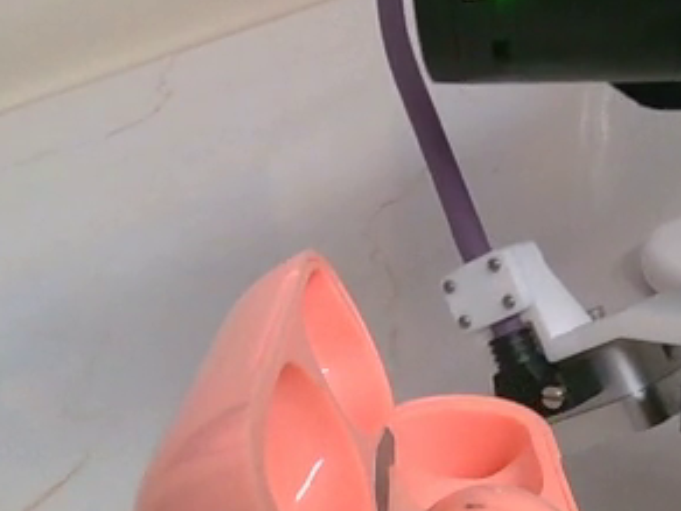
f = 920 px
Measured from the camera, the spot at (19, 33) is 23.1 inches away.
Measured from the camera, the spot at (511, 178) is 17.8 inches away.
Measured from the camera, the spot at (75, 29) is 23.9 inches away.
